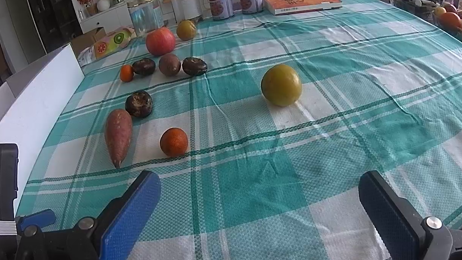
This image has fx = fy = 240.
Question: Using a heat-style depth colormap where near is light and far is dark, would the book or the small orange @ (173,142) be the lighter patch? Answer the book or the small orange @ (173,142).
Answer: the small orange

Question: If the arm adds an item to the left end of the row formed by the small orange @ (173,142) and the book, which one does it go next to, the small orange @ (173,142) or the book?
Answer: the small orange

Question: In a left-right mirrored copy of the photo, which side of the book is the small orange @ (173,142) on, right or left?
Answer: right

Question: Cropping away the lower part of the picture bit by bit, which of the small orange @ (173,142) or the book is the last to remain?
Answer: the book

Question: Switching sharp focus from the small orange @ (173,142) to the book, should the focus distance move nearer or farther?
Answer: farther

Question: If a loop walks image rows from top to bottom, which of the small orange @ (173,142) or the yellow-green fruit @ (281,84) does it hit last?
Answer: the small orange

